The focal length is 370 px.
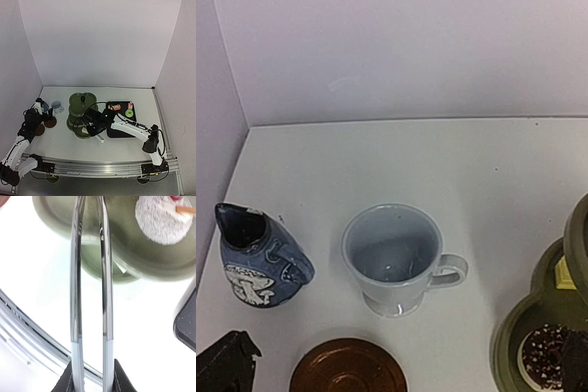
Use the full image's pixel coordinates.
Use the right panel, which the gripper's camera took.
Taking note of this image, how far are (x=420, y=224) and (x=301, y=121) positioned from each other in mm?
352

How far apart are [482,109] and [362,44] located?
232 millimetres

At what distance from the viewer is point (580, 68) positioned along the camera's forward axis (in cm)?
53.1

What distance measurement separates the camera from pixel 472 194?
476 mm

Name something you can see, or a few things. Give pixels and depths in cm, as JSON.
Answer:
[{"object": "dark patterned cup", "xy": [259, 261], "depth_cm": 33.4}, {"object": "pale cup", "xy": [393, 259], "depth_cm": 36.8}, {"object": "sprinkled doughnut", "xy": [544, 358], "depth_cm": 29.5}]

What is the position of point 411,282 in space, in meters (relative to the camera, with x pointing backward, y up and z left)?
(-0.288, -0.069, -0.015)

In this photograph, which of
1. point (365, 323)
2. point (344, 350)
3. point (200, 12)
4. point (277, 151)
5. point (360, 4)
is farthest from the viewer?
point (277, 151)

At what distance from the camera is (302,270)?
0.33 metres

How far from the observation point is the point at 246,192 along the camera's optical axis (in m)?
0.48

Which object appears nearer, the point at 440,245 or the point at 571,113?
the point at 440,245

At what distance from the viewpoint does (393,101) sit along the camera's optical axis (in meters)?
0.58

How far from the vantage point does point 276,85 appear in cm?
54.4

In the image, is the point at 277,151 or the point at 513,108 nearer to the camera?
the point at 277,151

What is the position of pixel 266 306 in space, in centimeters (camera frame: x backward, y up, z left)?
(-36.9, -12.0, 13.6)

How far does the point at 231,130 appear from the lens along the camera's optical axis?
20.73 inches

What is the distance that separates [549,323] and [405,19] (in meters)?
0.43

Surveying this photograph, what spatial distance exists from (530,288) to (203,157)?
0.43 meters

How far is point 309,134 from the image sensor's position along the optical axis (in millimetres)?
564
